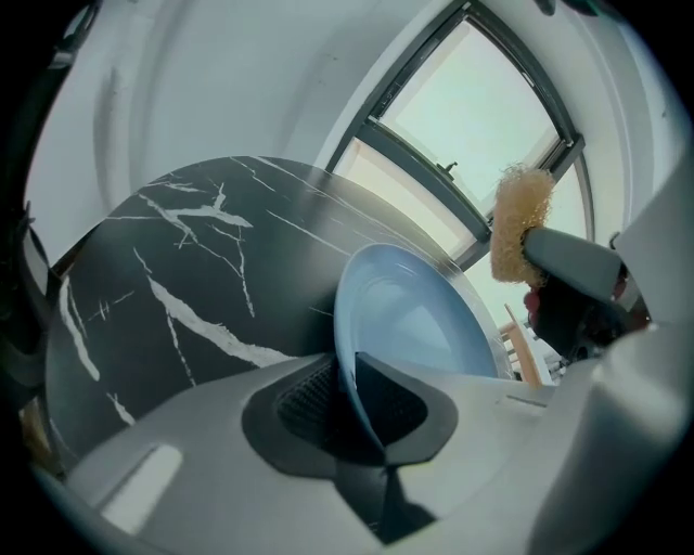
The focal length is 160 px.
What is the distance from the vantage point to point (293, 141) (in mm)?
354

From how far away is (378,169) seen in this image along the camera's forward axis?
2.224 feet

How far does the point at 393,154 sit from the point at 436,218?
0.412 m

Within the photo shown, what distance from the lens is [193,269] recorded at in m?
0.093

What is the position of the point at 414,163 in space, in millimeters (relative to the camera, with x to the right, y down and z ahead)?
(295, -481, 599)

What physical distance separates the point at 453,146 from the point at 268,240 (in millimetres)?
906

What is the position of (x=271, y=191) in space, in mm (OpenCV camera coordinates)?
(-108, -120, 210)

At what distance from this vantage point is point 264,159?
273 mm

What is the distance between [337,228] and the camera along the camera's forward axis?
23.6 cm

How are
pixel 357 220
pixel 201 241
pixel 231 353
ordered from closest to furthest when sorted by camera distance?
pixel 231 353 < pixel 201 241 < pixel 357 220

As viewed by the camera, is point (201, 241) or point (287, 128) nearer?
point (201, 241)

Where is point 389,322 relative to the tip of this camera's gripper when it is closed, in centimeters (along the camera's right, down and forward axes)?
(3.6, -0.4, 4.9)

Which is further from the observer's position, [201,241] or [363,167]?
[363,167]

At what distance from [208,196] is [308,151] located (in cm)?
33.8

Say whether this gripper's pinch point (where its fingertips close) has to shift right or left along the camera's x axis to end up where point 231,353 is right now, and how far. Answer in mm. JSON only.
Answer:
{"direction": "left", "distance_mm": 75}

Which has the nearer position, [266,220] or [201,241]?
[201,241]

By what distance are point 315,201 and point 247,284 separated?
7.74 inches

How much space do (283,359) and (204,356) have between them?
0.047m

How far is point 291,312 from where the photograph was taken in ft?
0.384

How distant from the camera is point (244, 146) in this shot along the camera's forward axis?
1.193ft

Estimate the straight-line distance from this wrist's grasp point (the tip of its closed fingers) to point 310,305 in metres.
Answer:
0.051

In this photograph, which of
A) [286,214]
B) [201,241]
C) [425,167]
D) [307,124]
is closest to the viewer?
[201,241]

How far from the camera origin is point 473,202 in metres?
0.720

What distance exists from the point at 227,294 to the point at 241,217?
93 mm

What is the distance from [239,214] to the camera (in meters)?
0.149

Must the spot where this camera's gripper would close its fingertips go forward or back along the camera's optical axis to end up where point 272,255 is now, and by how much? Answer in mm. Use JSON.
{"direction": "forward", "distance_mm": 32}

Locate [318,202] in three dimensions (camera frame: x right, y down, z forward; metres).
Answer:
(-0.048, -0.121, 0.261)
